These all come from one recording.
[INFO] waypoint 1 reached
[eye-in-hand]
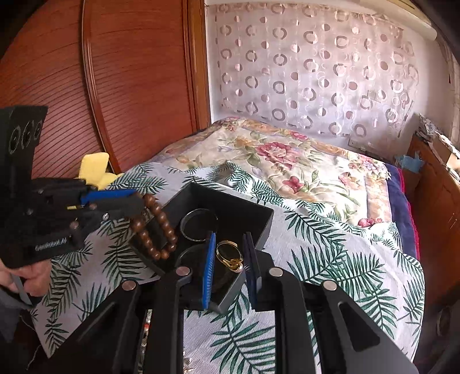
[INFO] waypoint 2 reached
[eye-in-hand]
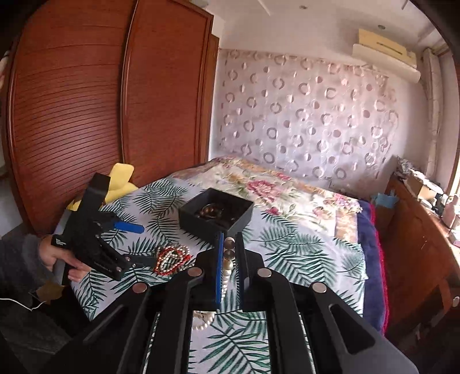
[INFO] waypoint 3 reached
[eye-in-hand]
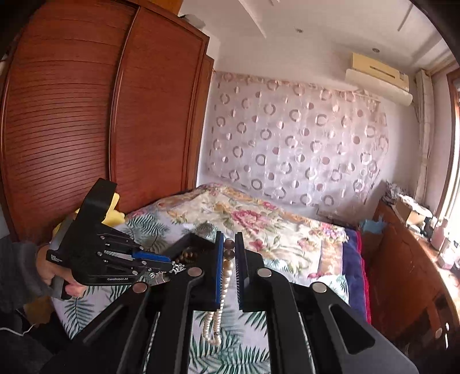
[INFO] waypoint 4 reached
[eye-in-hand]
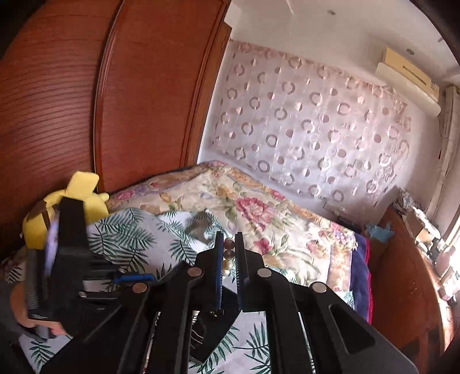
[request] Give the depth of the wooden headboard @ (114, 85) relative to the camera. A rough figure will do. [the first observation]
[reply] 25 in
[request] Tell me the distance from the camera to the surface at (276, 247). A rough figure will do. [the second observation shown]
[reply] 15 in
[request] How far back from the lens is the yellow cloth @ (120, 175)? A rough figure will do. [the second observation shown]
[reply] 27 in
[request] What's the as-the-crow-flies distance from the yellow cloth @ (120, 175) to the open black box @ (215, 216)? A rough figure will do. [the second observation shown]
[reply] 22 in
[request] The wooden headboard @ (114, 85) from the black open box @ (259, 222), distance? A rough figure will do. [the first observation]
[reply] 37 in
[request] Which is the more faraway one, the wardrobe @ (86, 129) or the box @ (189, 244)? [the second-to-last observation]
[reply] the wardrobe
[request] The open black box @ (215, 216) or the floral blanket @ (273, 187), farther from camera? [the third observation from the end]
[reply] the floral blanket
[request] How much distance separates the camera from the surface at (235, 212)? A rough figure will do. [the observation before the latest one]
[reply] 53 in
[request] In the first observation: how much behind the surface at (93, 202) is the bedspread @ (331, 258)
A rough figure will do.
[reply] 4 in
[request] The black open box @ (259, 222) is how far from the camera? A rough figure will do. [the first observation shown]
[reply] 9 in
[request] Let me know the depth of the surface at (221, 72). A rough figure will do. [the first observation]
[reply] 71 in
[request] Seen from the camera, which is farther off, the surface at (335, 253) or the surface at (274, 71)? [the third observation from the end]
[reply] the surface at (274, 71)
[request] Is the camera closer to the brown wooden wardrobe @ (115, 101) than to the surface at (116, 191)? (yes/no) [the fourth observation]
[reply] yes
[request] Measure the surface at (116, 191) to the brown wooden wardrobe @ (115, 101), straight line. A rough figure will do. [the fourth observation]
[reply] 21 in
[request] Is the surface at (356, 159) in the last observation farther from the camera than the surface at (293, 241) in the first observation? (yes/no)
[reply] yes
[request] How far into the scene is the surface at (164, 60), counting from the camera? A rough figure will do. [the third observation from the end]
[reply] 35 in
